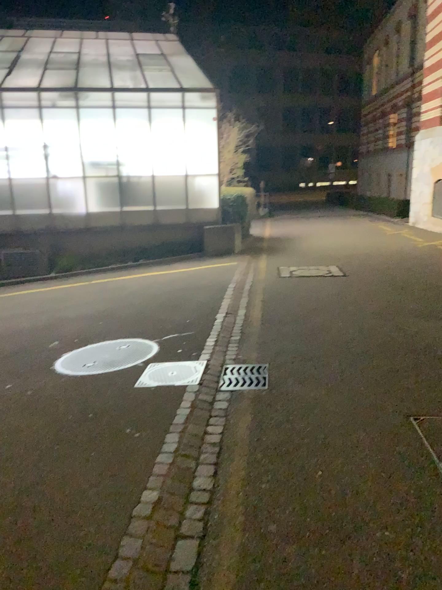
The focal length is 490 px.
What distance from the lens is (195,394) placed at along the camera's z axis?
364cm

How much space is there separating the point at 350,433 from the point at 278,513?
2.89 ft

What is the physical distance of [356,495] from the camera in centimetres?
239

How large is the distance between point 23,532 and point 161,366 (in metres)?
2.11

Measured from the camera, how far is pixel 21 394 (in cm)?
389

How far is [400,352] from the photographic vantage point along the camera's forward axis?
4.34 m

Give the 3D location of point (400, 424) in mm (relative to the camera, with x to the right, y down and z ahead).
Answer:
(1119, 839, 3045)

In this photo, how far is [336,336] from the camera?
4.80m

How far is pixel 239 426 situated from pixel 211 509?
831 millimetres

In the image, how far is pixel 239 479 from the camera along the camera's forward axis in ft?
8.41

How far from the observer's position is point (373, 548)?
6.70ft

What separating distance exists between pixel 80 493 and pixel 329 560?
48.9 inches

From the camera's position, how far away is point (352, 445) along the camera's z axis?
2846 mm

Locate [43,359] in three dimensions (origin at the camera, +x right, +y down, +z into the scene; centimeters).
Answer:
(-170, 68, 474)

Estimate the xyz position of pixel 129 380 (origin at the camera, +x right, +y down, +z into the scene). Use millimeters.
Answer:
(-738, 743, 3979)

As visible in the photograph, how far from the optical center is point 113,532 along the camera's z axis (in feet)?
7.13

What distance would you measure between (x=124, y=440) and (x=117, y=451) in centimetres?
13
